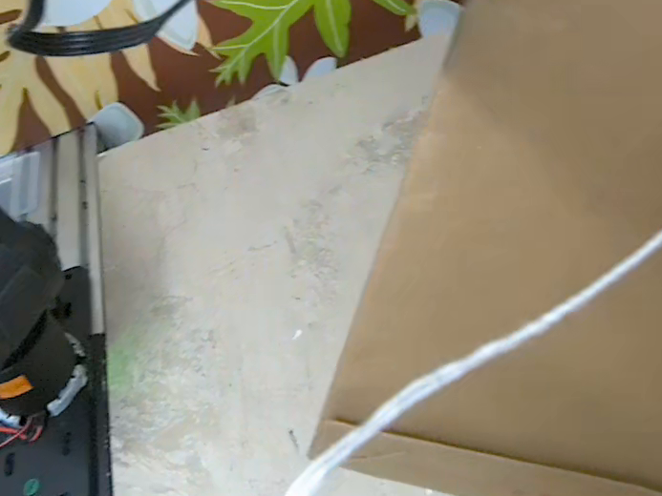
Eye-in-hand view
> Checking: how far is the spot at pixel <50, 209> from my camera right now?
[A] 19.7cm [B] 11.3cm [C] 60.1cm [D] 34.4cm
[C]
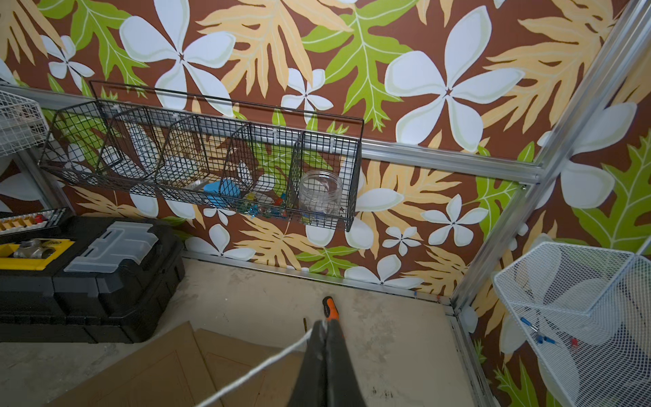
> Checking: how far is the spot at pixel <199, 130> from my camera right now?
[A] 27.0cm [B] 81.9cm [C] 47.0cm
[C]
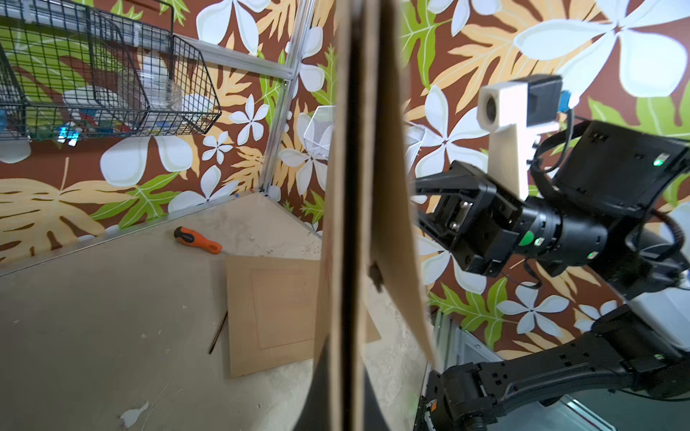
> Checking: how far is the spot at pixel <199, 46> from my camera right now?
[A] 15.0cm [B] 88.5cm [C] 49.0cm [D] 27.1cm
[C]
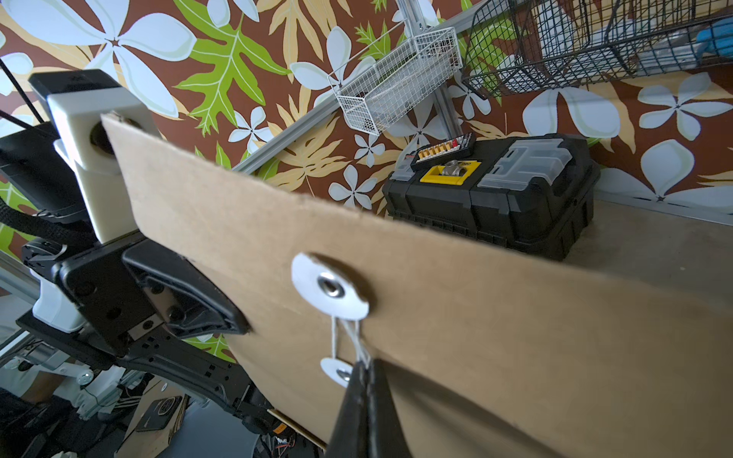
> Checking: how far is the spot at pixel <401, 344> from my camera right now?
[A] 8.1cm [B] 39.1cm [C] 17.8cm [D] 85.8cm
[A]
